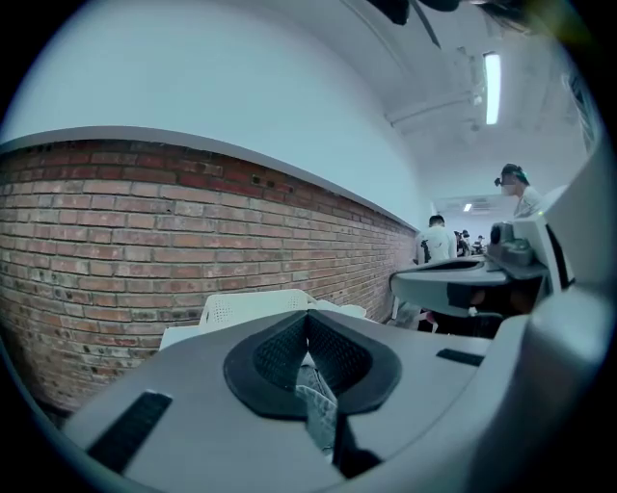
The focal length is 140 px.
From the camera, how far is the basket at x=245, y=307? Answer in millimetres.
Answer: Estimated at 493 millimetres.
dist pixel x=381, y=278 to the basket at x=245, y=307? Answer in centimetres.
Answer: roughly 145.3 centimetres
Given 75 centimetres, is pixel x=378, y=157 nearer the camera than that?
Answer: no
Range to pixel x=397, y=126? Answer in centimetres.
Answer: Its depth is about 167.0 centimetres.
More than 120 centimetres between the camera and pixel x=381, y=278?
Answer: yes
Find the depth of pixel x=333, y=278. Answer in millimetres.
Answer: 954 millimetres from the camera.
